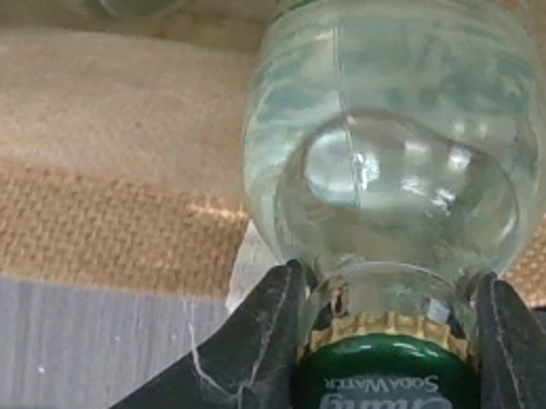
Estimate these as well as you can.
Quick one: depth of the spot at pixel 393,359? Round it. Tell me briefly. That's 4 inches.
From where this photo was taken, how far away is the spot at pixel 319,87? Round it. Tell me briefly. Roughly 6 inches from the viewpoint.
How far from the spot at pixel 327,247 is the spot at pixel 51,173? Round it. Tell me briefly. approx 3 inches
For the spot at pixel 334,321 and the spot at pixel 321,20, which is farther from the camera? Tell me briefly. The spot at pixel 321,20 is the more distant one.
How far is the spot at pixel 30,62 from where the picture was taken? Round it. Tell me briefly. It's roughly 9 inches from the lens.
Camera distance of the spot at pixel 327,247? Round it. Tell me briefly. I'd say 5 inches.
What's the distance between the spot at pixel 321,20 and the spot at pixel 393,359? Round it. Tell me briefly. Estimated: 3 inches.
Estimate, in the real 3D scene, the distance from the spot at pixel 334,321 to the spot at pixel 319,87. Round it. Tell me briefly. That's roughly 2 inches.
